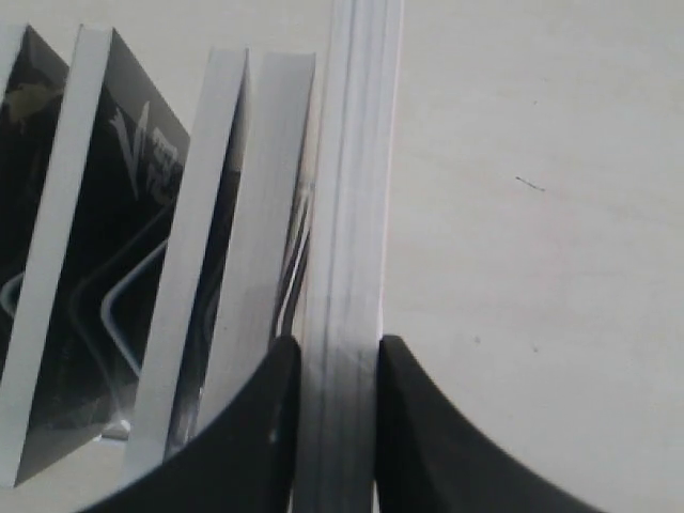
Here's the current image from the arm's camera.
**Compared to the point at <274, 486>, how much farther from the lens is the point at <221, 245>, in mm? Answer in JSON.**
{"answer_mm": 106}

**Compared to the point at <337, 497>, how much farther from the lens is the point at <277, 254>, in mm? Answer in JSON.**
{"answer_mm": 59}

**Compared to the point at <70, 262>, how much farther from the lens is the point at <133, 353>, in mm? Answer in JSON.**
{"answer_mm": 53}

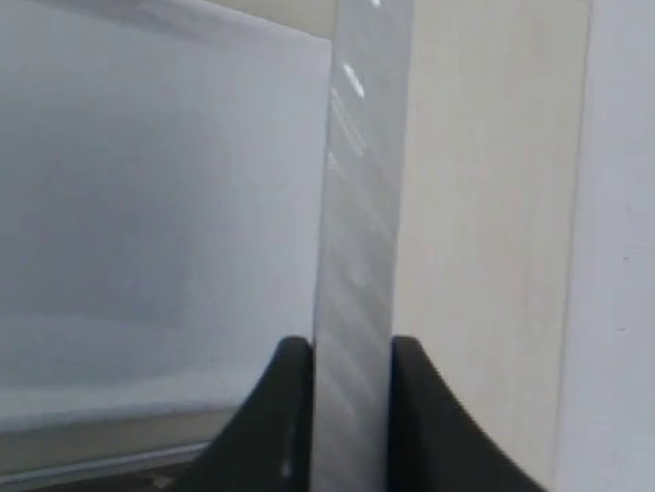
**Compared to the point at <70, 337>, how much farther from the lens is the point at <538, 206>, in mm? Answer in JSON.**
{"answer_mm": 221}

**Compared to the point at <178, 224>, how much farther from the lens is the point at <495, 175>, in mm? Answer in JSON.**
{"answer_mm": 156}

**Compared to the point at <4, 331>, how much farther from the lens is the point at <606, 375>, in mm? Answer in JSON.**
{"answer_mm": 240}

